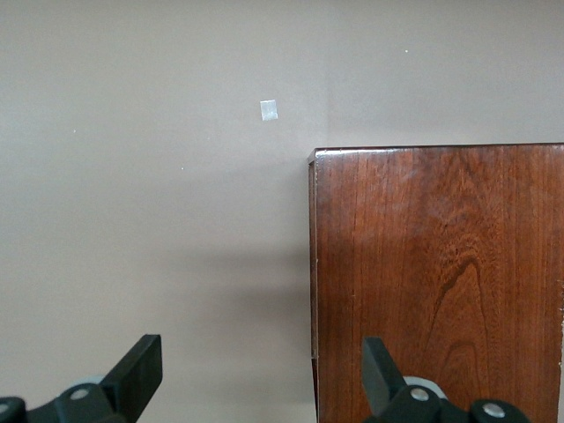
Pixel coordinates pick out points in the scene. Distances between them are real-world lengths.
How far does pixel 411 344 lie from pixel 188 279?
365 mm

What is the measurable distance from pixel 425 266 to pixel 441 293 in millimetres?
34

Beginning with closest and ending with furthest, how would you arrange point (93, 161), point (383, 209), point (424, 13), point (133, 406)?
point (133, 406) → point (383, 209) → point (424, 13) → point (93, 161)

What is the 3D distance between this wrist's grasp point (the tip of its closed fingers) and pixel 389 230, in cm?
21.8

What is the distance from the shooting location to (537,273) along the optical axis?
0.346m

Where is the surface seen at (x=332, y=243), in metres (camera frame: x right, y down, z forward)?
(0.048, 0.029, 0.346)

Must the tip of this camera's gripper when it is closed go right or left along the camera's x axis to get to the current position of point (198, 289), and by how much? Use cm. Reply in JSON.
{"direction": "left", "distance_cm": 13.4}

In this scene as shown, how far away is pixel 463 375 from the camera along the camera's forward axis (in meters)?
0.362

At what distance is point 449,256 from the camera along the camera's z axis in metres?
0.346

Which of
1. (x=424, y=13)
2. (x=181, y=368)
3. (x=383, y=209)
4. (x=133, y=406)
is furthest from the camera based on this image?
(x=181, y=368)

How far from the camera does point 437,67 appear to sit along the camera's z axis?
0.521 metres

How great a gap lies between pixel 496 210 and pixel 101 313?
1.980 ft

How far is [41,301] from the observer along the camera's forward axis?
581mm

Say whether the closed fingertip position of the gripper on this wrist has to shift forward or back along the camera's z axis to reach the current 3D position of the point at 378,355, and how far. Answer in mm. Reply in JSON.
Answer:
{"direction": "back", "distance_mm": 35}

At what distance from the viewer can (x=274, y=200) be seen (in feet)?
1.809

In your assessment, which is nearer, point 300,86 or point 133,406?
point 133,406

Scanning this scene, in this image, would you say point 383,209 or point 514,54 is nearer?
point 383,209

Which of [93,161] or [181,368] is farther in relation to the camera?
[181,368]

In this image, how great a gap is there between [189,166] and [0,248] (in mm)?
354

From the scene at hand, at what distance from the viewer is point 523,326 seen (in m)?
0.353

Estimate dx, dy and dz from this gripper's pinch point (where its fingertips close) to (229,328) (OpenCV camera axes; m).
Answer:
(-0.083, 0.129, 0.414)

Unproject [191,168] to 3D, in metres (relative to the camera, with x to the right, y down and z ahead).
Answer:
(-0.149, -0.075, 0.548)

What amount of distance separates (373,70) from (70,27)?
1.555 feet

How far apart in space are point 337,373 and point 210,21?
1.708ft

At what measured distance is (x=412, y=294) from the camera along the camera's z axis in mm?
351

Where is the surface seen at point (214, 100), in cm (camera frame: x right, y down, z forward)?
(-11.0, -18.1, 53.4)

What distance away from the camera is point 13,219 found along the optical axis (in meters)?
0.566
